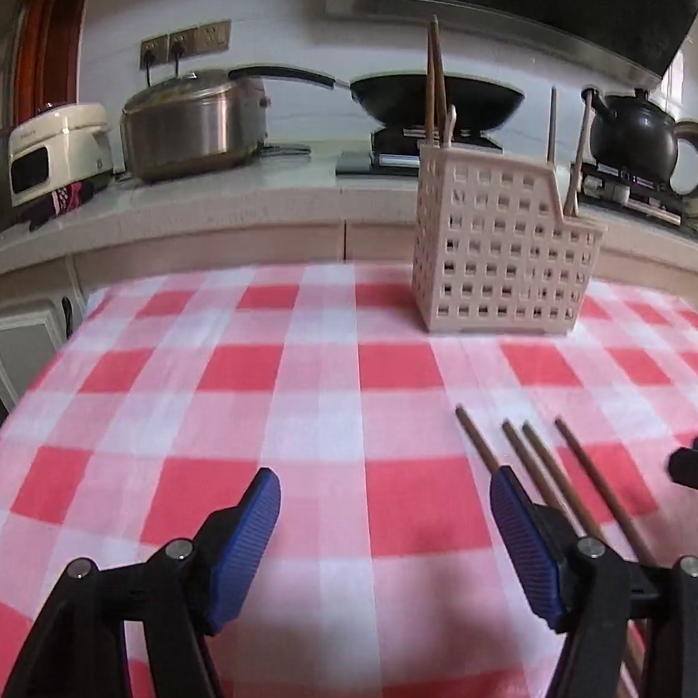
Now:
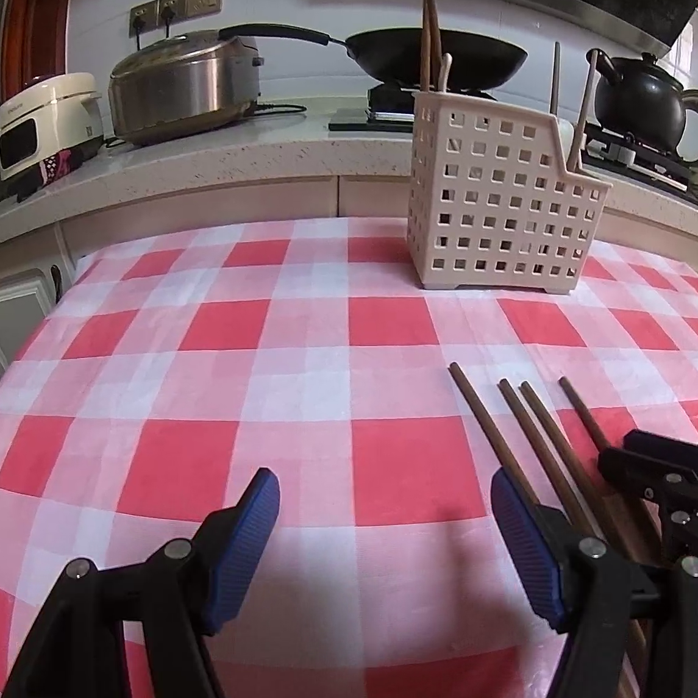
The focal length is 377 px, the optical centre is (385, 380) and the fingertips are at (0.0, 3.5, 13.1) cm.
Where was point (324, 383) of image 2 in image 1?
[337, 425]
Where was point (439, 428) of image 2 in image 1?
[446, 468]
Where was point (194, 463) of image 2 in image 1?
[215, 499]
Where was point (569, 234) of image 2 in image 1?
[567, 278]
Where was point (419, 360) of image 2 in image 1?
[426, 403]
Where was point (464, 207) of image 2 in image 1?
[467, 256]
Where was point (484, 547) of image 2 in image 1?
[488, 576]
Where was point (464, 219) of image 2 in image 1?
[467, 267]
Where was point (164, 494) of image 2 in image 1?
[187, 527]
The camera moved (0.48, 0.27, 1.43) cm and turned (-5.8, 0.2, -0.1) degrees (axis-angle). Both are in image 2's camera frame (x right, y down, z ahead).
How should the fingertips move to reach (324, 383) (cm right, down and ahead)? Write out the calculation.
Match in image 1: (337, 425)
Lens distortion: small
With the camera's turn undone = (337, 425) rotated by (5.8, -0.2, 0.1) degrees = (336, 387)
Shift in x = 336 - 324 = 12 px
Pixels from centre = 336 - 385 = -49 px
Depth = (focal length * move right - pixels from centre * move ahead) / shift = (377 * 0.48 - (-49) * 1.43) / 12 = (180.96 - (-70.07)) / 12 = 251.03 / 12 = 20.9 cm
Right of the camera = (x - centre x) * depth / focal length = (324 - 385) * 20.9 / 377 = -3.4 cm
Down from the camera = (y - centre y) * depth / focal length = (383 - 380) * 20.9 / 377 = 0.2 cm
Offset = (right, down, depth) - fingertips = (-3.4, 0.2, 20.9) - (0.0, 3.5, 13.1) = (-3.4, -3.3, 7.8) cm
Would closing now pinch that exact spot? no
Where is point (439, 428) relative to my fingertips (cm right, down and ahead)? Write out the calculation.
Match in image 1: (446, 468)
Lens distortion: small
With the camera's turn undone = (446, 468) rotated by (5.8, -0.2, 0.1) degrees = (443, 429)
Shift in x = 443 - 439 = 4 px, too small to triangulate
Depth by eye ~ 18.3 cm
Right of the camera = (x - centre x) * depth / focal length = (439 - 385) * 18.3 / 377 = 2.6 cm
Down from the camera = (y - centre y) * depth / focal length = (428 - 380) * 18.3 / 377 = 2.3 cm
Offset = (right, down, depth) - fingertips = (2.6, 2.3, 18.3) - (0.0, 3.5, 13.1) = (2.6, -1.2, 5.2) cm
Would closing now pinch that exact spot? no
